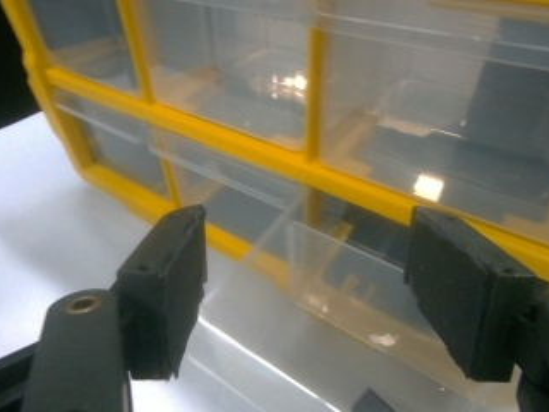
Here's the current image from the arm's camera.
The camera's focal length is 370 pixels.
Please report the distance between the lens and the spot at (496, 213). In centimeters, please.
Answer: roughly 15.1 cm
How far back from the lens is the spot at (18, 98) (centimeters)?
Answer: roughly 47.0 cm
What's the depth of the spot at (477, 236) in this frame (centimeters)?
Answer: roughly 8.4 cm
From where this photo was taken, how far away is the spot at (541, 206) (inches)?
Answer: roughly 5.5 in
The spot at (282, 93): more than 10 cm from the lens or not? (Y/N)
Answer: Y
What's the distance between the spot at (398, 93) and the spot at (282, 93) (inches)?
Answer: roughly 2.3 in
